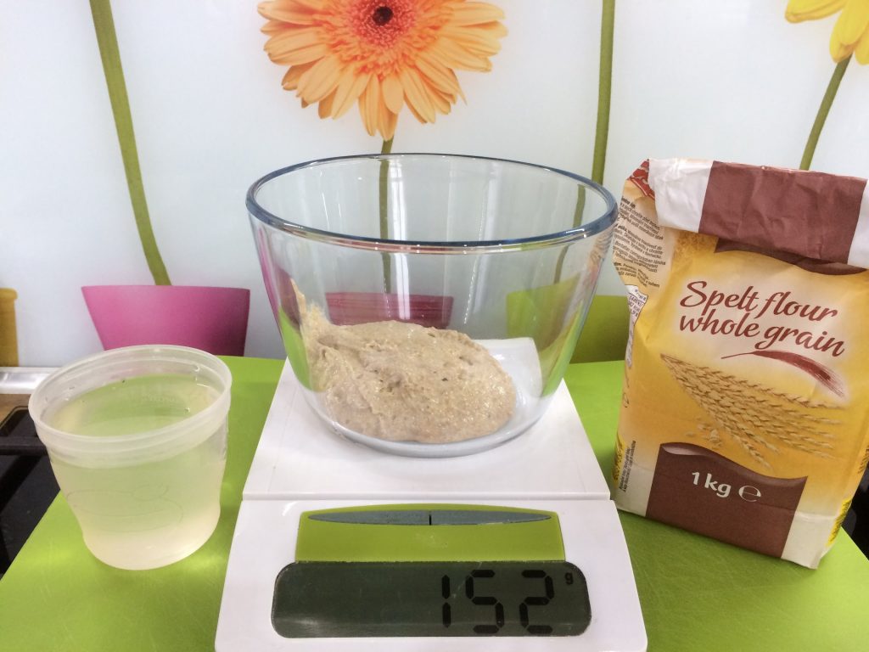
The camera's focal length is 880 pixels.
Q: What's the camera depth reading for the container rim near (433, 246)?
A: 16.3 inches
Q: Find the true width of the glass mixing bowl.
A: 7.3 inches
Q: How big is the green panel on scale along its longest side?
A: 5.1 inches
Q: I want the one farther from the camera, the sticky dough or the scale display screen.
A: the sticky dough
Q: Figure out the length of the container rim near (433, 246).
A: 7.0 inches
